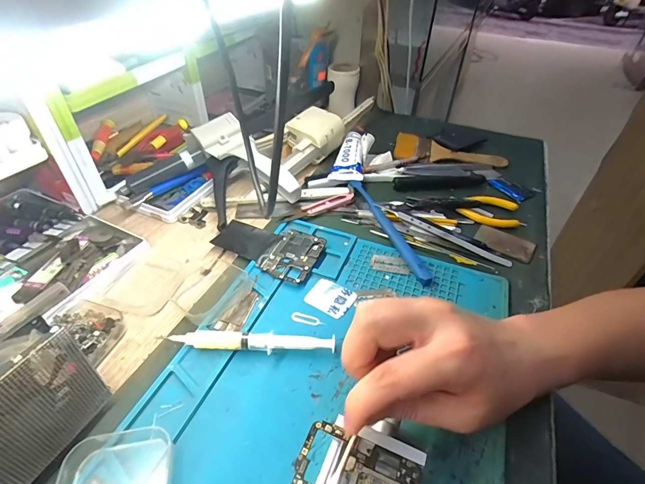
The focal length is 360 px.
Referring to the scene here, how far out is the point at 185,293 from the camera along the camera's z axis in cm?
34.2

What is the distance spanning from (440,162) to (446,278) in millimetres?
230

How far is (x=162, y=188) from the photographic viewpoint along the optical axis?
0.453 m

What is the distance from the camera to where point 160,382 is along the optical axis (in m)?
0.272

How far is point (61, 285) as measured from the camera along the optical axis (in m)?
0.331

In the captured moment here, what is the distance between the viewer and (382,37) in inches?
20.64

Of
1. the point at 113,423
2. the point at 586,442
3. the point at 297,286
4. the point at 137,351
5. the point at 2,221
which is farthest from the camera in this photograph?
the point at 586,442

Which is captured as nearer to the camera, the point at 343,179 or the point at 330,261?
the point at 330,261

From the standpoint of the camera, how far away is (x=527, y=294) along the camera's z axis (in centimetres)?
34.6

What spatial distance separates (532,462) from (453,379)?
115 mm

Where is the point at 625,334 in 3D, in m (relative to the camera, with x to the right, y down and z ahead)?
(0.221, 0.068, 0.262)

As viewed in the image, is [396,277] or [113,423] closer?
[113,423]

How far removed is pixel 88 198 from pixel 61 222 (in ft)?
0.143

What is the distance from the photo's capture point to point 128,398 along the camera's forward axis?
27.1cm

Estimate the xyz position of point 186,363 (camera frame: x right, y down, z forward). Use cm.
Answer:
(-10.7, 9.5, 28.2)

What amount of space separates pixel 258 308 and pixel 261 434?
0.106 metres

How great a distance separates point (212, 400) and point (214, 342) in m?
0.043

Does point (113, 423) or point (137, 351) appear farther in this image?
point (137, 351)

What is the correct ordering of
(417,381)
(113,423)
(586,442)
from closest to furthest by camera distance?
(417,381), (113,423), (586,442)

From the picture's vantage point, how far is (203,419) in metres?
0.254

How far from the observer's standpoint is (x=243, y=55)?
2.168ft

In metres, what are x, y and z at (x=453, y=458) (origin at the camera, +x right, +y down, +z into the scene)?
(0.087, 0.144, 0.239)

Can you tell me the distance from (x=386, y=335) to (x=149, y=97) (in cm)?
53.6
